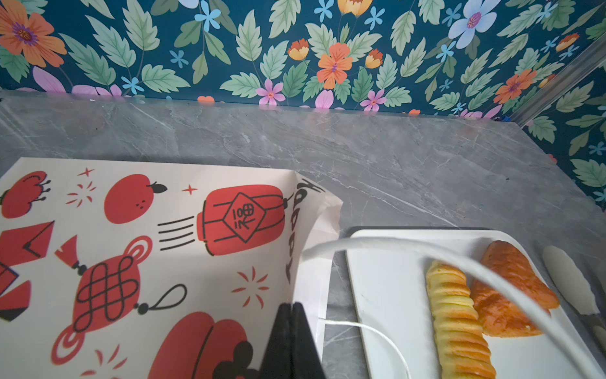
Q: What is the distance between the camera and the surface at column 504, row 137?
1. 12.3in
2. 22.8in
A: 2.
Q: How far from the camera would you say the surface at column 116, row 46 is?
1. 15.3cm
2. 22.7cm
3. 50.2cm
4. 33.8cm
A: 4.
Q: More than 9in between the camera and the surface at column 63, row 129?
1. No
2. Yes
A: 2.
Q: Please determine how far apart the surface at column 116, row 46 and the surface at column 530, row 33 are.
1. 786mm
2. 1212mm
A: 1.
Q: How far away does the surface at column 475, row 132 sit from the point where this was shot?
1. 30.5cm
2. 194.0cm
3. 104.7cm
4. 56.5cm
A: 4.
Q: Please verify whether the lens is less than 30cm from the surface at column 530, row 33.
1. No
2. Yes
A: 1.
